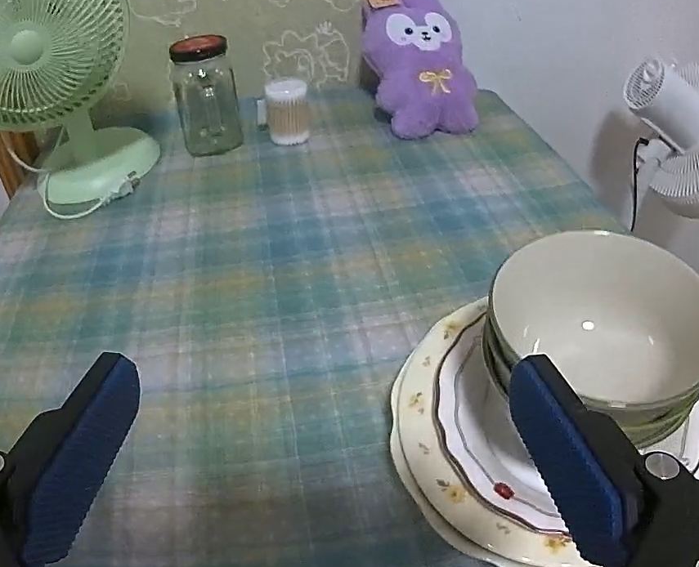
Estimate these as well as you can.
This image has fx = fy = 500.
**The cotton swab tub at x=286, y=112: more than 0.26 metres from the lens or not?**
Yes.

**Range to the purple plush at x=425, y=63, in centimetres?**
58 centimetres.

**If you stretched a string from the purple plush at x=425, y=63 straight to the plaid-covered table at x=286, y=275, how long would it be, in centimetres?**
33 centimetres.

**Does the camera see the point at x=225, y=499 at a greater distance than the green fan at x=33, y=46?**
No.

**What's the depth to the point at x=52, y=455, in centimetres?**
7 centimetres.

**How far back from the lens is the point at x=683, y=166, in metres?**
0.68 metres.

